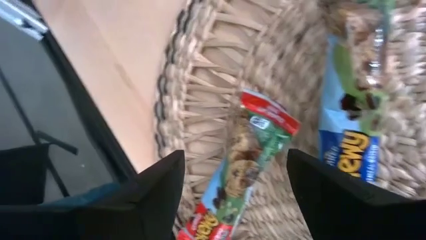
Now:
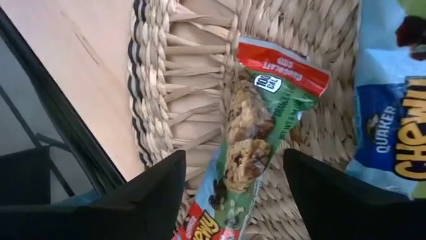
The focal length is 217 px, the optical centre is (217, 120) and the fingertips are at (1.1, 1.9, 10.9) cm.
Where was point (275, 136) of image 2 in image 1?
[262, 159]
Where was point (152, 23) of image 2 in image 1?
[178, 65]
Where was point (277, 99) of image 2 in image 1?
[265, 134]
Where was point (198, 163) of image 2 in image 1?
[204, 173]
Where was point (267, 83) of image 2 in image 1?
[259, 122]
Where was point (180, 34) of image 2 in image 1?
[199, 76]
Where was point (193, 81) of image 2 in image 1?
[206, 111]
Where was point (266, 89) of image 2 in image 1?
[258, 127]
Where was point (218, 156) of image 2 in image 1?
[221, 170]
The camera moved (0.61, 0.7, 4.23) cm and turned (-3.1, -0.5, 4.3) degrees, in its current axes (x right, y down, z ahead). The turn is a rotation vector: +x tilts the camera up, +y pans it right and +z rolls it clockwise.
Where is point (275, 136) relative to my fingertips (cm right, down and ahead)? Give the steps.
In image 1: (262, 159)
Lens distortion: small
Corrected for the turn = (262, 159) rotated by (3.1, 0.5, -4.3) degrees = (266, 144)
Disparity in x = 266 - 275 = -9 px, too small to triangulate
Depth ≈ 9.1 cm
Right of the camera = (x - centre x) × depth / focal length = (275 - 217) × 9.1 / 217 = 2.4 cm
Down from the camera = (y - centre y) × depth / focal length = (136 - 120) × 9.1 / 217 = 0.7 cm
Offset = (right, down, depth) - fingertips = (2.4, 0.7, 9.1) - (1.1, 1.9, 10.9) = (1.3, -1.2, -1.8) cm
Between the fingers? maybe
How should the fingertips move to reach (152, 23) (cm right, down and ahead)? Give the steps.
In image 1: (178, 65)
Lens distortion: small
Corrected for the turn = (178, 65) rotated by (3.1, 0.5, -4.3) degrees = (175, 56)
Disparity in y = 56 - 23 = 33 px
Pixels from centre = 56 - 120 = -64 px
Depth = (focal length × move down - pixels from centre × move ahead) / disparity = (217 × 0.7 - (-64) × 4.23) / 33 = (151.9 - (-270.72)) / 33 = 422.62 / 33 = 12.8 cm
Right of the camera = (x - centre x) × depth / focal length = (152 - 217) × 12.8 / 217 = -3.8 cm
Down from the camera = (y - centre y) × depth / focal length = (23 - 120) × 12.8 / 217 = -5.7 cm
Offset = (right, down, depth) - fingertips = (-3.8, -5.7, 12.8) - (1.1, 1.9, 10.9) = (-4.9, -7.6, 1.9) cm
Between the fingers? no
